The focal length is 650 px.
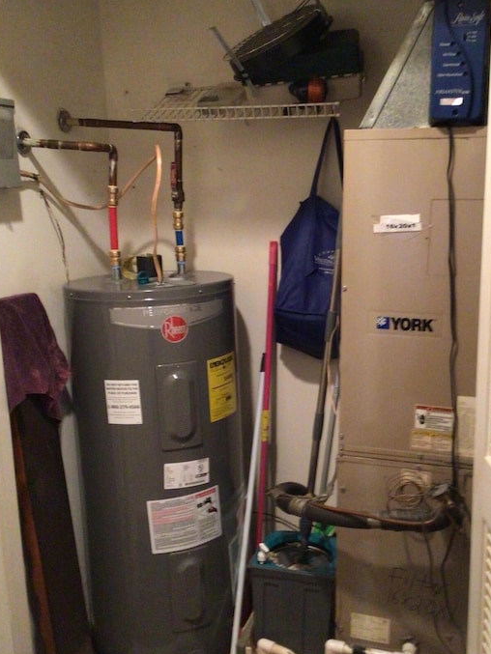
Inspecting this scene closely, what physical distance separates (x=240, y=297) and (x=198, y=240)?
0.83ft

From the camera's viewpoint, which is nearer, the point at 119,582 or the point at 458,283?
the point at 458,283

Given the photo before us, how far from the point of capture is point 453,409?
1.60m

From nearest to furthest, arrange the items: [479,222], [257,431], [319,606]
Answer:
[479,222] → [319,606] → [257,431]

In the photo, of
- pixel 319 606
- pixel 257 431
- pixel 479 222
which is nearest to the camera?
pixel 479 222

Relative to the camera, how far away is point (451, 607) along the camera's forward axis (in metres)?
1.67

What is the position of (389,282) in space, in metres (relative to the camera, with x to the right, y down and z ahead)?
(0.36, -0.11, 1.61)

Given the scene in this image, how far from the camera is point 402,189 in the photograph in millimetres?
1569

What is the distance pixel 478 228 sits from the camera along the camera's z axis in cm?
152

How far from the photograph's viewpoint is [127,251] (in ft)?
7.84

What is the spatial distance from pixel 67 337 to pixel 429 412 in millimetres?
1089

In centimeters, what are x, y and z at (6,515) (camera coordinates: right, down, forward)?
(-63, 50, 171)

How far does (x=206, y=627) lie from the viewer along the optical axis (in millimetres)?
1991

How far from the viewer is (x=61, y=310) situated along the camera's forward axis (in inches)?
80.9

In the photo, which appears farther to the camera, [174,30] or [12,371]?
[174,30]

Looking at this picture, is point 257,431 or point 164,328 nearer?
point 164,328

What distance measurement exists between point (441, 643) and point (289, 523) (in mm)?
766

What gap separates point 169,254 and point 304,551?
1.14m

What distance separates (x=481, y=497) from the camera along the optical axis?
120cm

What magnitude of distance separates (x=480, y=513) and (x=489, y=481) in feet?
0.30

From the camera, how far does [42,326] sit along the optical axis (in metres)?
1.89

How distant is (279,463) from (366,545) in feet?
2.13

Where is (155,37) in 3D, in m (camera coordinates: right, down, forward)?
(-0.31, -0.99, 2.24)
